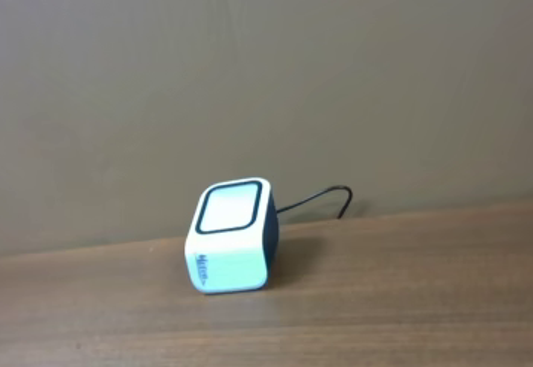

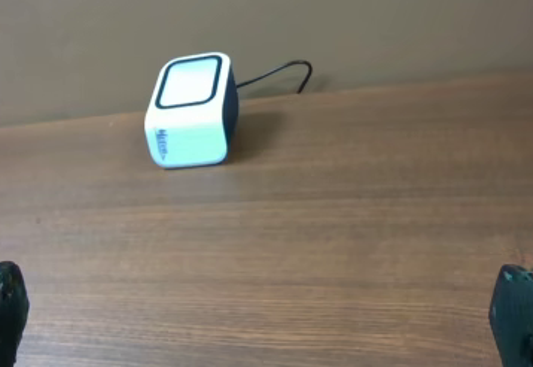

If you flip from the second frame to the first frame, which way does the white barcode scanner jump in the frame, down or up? Down.
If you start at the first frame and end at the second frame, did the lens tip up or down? Down.
